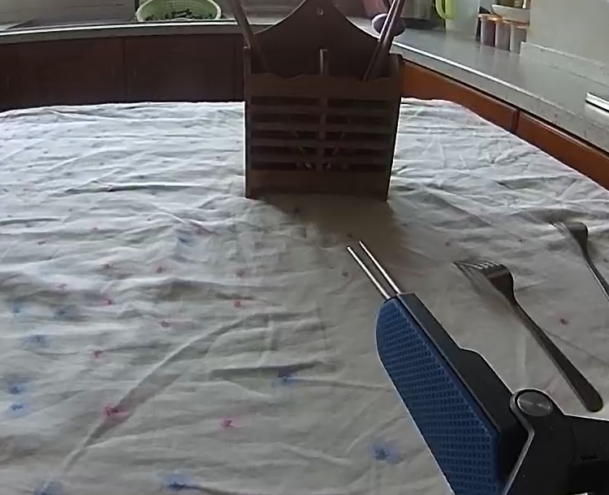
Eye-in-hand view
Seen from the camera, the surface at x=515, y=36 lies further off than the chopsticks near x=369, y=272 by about 842 mm.
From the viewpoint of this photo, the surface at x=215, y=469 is 212 mm away.
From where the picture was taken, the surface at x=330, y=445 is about 233 mm away.
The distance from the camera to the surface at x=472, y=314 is 333 mm.
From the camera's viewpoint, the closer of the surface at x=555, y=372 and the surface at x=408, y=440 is the surface at x=408, y=440.
